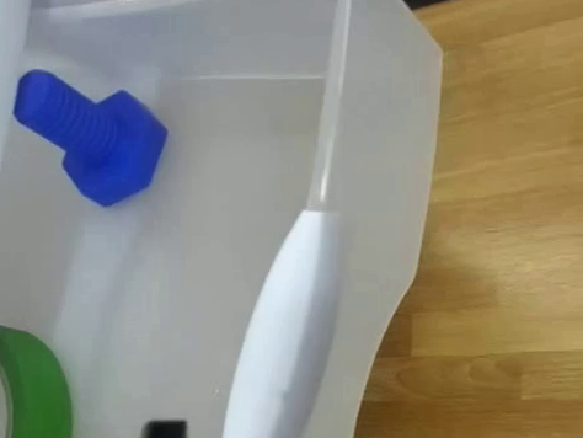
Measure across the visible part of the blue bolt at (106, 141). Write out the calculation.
Actual span: about 6.4 cm
Opposite edges: (43, 70), (146, 186)
Span in the image = sqrt((146 - 43)^2 + (186 - 70)^2) = 155 px
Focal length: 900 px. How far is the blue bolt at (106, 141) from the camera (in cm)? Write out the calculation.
Depth = focal length * actual span / span in the image = 900 * 6.4 / 155 = 37.2 cm
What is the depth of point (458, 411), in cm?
53.2
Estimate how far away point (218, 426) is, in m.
0.353
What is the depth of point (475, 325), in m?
0.537
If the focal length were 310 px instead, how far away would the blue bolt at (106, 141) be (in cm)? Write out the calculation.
Depth = focal length * actual span / span in the image = 310 * 6.4 / 155 = 12.8 cm
